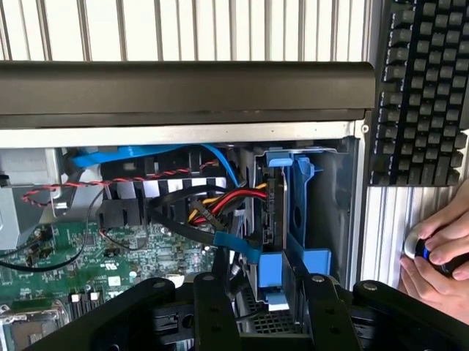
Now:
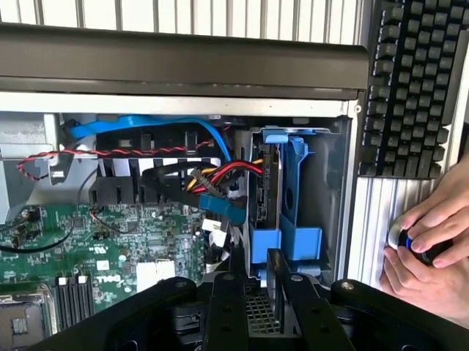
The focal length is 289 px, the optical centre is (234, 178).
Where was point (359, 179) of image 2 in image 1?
[372, 188]
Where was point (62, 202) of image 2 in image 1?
[73, 220]
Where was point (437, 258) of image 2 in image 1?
[457, 270]
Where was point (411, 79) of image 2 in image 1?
[425, 84]
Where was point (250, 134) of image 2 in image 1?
[253, 157]
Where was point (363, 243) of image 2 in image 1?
[378, 253]
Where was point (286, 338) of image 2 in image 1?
on the gripper
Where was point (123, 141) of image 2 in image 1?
[127, 164]
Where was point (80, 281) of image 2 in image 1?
[93, 298]
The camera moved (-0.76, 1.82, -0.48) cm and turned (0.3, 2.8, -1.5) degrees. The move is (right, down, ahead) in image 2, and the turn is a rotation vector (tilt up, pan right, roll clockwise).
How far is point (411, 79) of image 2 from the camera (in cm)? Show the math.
In image 1: (425, 84)
Lens distortion: small
Without the rotation = (425, 84) rotated by (-0.3, -2.8, 1.5) degrees = (407, 93)
Shift in y = 93 - 79 = 14 px
Pixels from centre = 93 - 178 = -85 px
Depth = (focal length * move down - pixels from centre * move ahead) / shift = (289 * 1.82 - (-85) * (-0.48)) / 14 = (525.98 - 40.8) / 14 = 485.18 / 14 = 34.7 cm
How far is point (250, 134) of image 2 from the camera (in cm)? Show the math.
In image 1: (253, 157)
Lens distortion: small
Without the rotation = (253, 157) rotated by (-0.3, -2.8, 1.5) degrees = (239, 159)
Shift in y = 159 - 134 = 25 px
Pixels from centre = 159 - 178 = -19 px
Depth = (focal length * move down - pixels from centre * move ahead) / shift = (289 * 1.82 - (-19) * (-0.48)) / 25 = (525.98 - 9.12) / 25 = 516.86 / 25 = 20.7 cm
